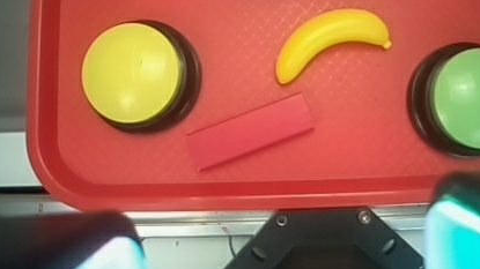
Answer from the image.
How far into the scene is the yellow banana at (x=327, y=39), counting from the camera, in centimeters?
27.6 centimeters
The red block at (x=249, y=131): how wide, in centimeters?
2.7 centimeters
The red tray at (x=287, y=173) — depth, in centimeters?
28.5 centimeters
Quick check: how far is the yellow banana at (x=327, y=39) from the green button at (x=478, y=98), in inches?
4.4 inches
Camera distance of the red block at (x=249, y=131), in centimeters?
27.4 centimeters
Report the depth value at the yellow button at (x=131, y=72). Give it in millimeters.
254 millimeters
